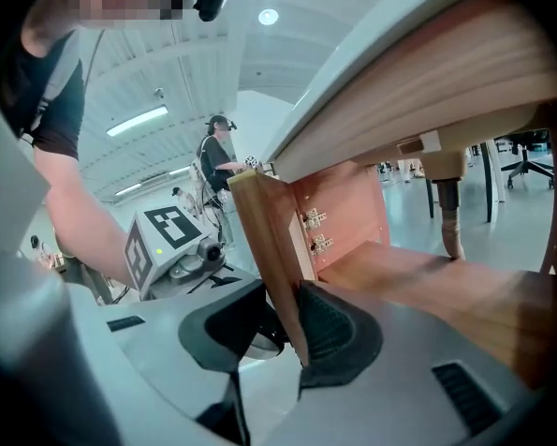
The distance from the camera to the spot at 366,123 is 10.1 centimetres.
The distance from the camera to the spot at 272,120 is 345.5 centimetres.
The distance from the camera to the spot at 336,84 is 9.7 centimetres.
The distance from the camera to the spot at 224,195 is 109.5 centimetres.
The distance from the camera to the spot at 391,135 is 8.6 centimetres.
